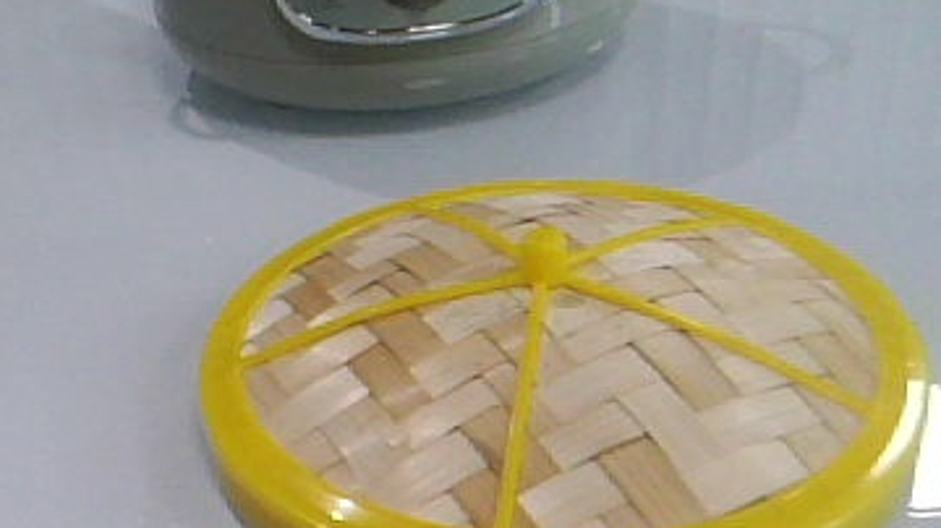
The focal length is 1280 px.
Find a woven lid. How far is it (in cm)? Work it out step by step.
Position in the image: (565, 398)
Edges: (202, 373), (921, 438)
Span in pixels = sqrt((921 - 202)**2 + (438 - 373)**2) = 722 px
Actual span ~ 20.7 cm
Depth = focal length * actual span / span in pixels = 1280 * 20.7 / 722 = 36.7 cm
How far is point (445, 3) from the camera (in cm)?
53.9
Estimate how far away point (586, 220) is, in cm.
43.3
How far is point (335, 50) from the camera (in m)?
0.557
